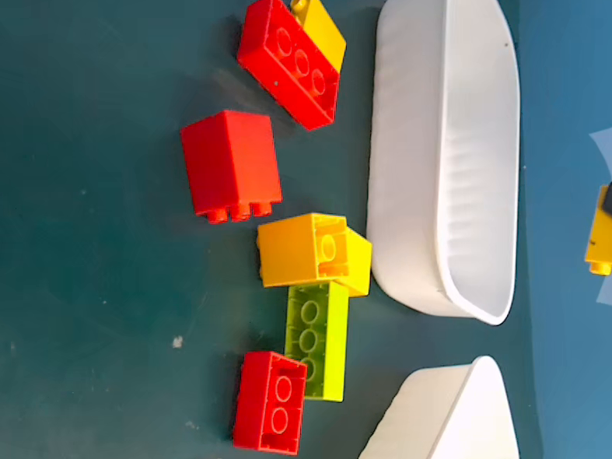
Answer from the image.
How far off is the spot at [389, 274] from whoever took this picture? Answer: 37.1 centimeters
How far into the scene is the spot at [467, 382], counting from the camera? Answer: 36.8 centimeters
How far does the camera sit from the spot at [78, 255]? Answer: 21.4 centimeters
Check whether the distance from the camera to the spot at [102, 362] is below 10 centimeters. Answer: no
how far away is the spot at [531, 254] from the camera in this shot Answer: 78.0 centimeters
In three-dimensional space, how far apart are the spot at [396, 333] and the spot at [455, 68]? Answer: 23.1 centimeters
